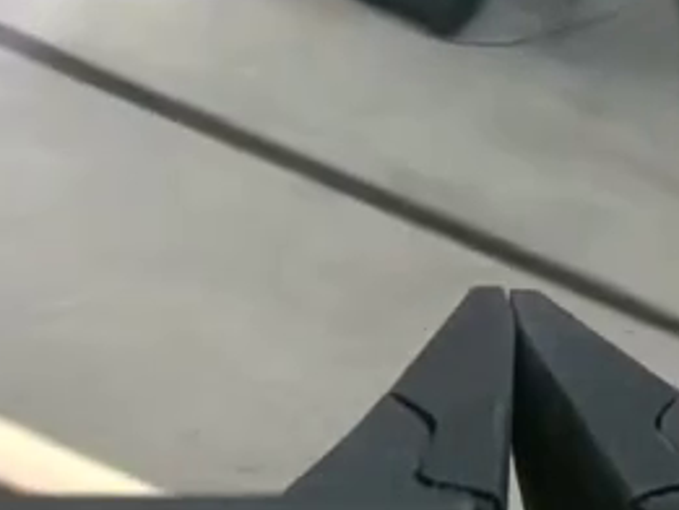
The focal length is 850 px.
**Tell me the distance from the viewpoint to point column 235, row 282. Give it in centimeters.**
143.6

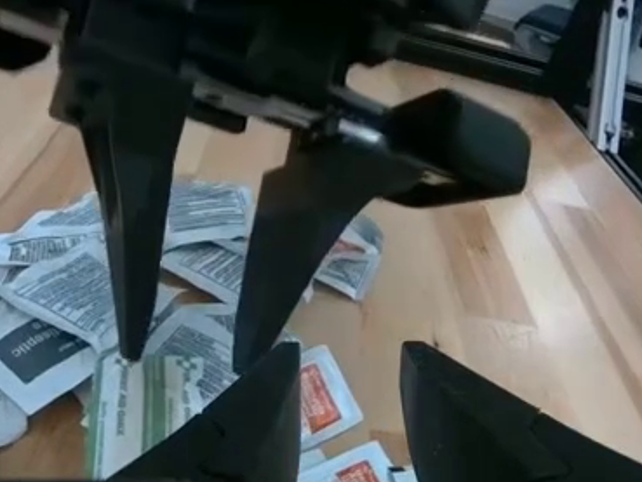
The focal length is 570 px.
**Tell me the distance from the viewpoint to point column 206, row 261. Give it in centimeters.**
24.0

